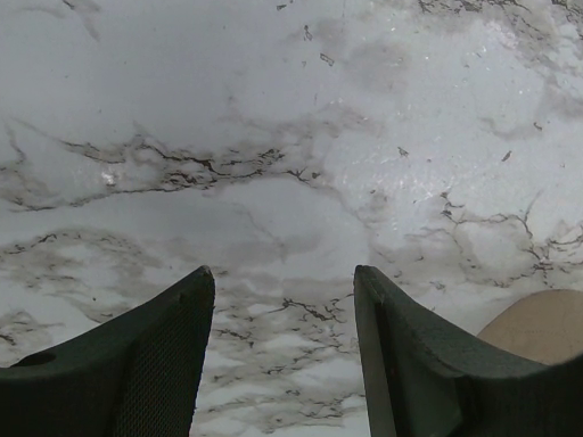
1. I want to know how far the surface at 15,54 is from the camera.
about 0.152m
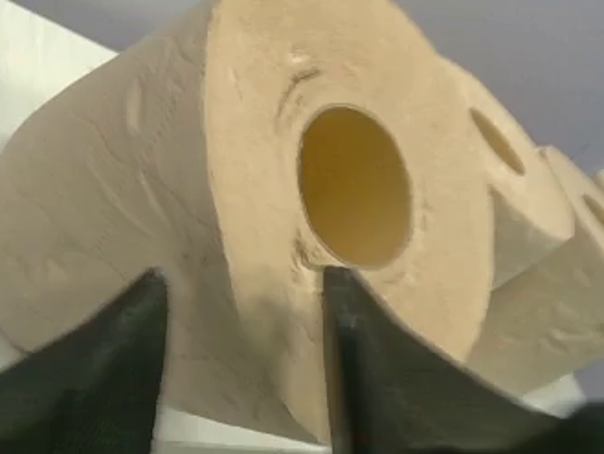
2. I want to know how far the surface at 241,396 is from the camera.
about 0.144m
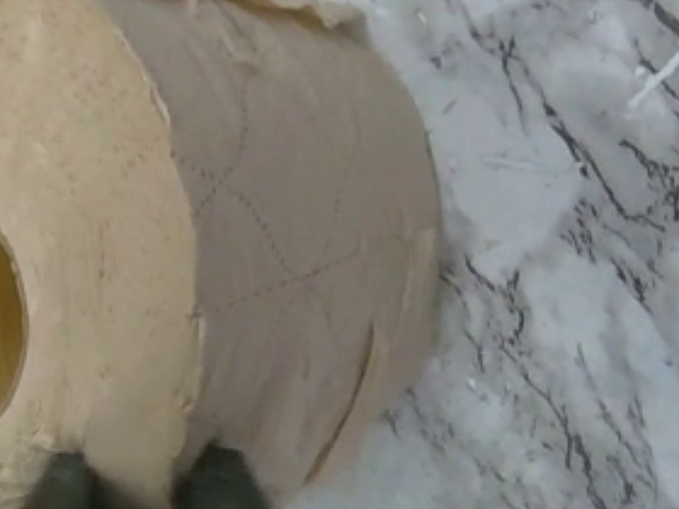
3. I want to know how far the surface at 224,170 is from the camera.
about 0.128m
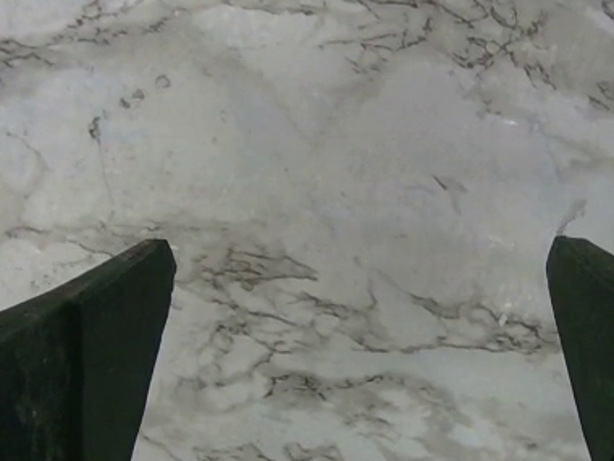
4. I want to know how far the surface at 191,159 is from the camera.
about 0.268m
